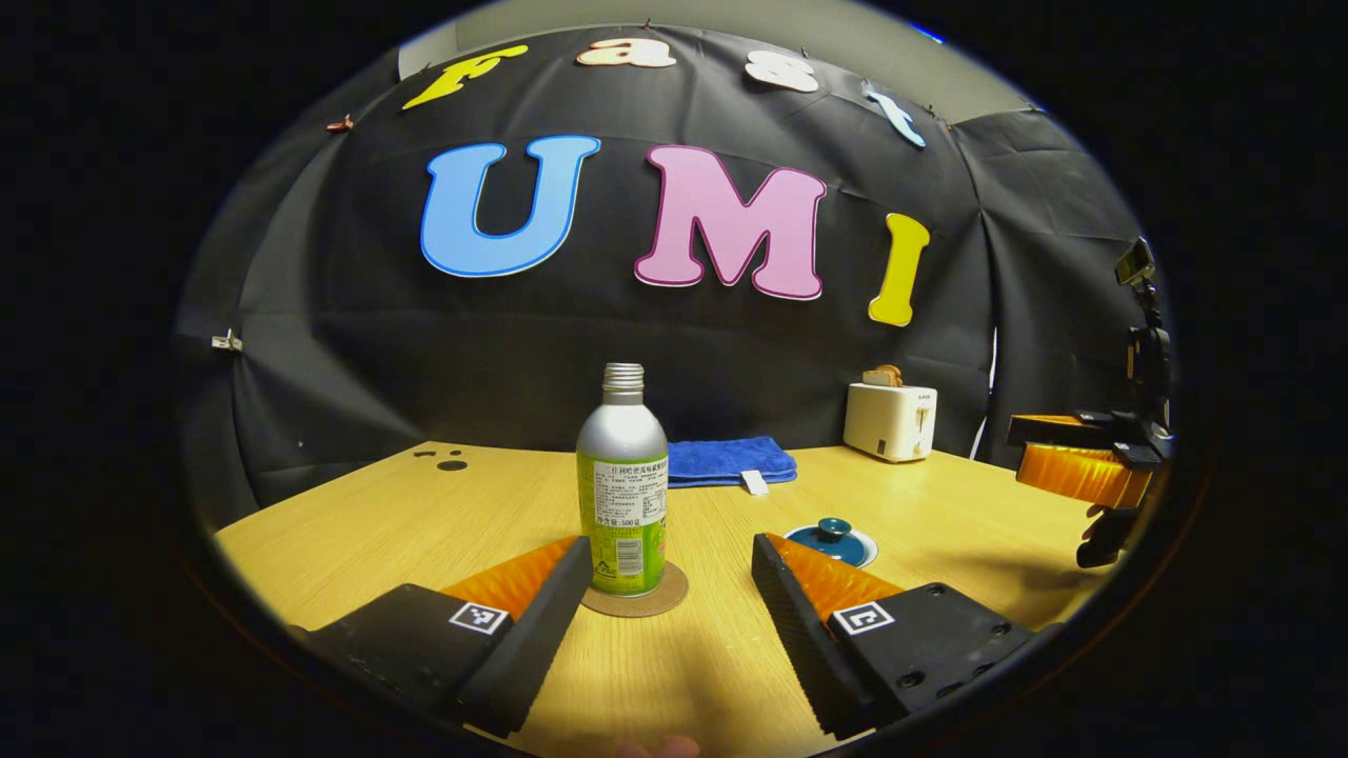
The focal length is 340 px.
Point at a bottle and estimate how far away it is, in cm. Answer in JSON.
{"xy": [619, 443], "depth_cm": 21.2}
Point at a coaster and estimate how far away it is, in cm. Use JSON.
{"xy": [667, 596], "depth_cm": 22.1}
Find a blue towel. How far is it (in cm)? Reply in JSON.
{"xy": [709, 464], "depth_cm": 52.5}
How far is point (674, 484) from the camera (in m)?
0.464
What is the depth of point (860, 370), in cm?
66.4
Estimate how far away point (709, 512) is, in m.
0.391
